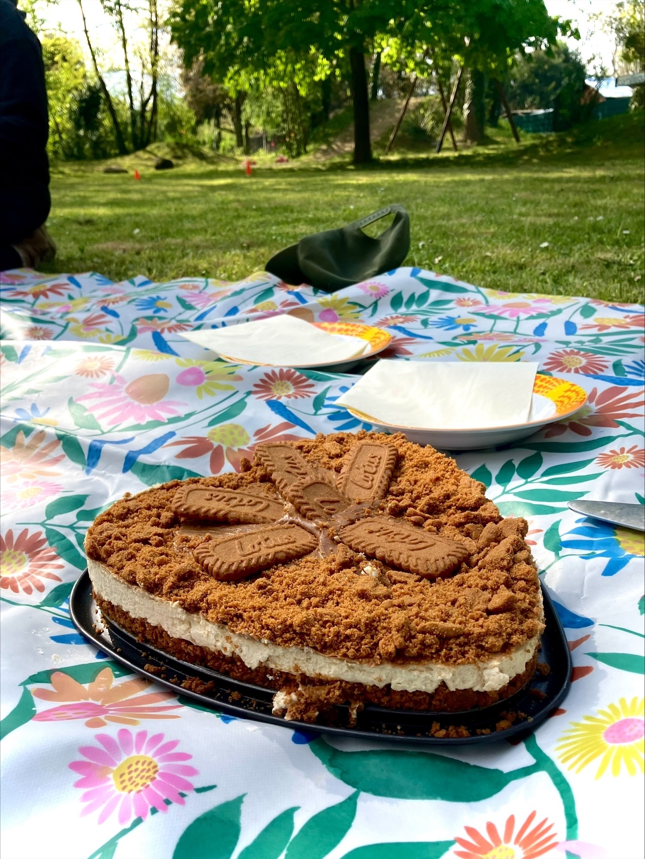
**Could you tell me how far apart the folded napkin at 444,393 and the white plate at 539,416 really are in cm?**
Roughly 8.1 cm in a straight line.

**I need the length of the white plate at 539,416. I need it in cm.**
Best guess, 17.9 cm.

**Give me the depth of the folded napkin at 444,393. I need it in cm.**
I'd say 86.7 cm.

